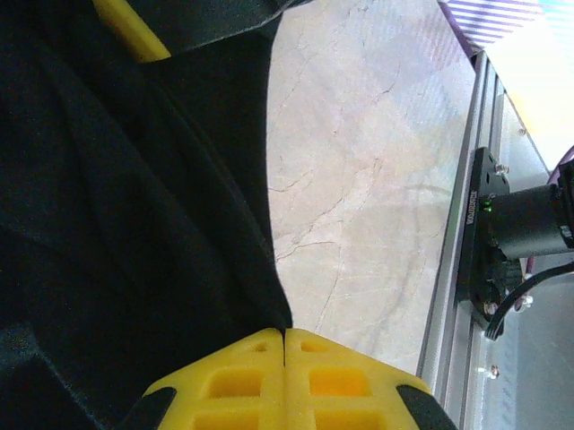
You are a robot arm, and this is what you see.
Input: Find the depth of the spot at <346, 296>.
Output: around 19.8 centimeters
Input: what is distance of the spot at <19, 18> to the camera
Output: around 11.3 centimeters
Input: Work out how far the spot at <349, 204> is from the camera's viewpoint.
Output: around 21.8 centimeters
Input: So which is further, the spot at <231, 281> or the spot at <401, 283>?
Output: the spot at <401, 283>
Input: Depth-wise, the spot at <230, 360> or the spot at <254, 293>: which comes first?
Output: the spot at <230, 360>
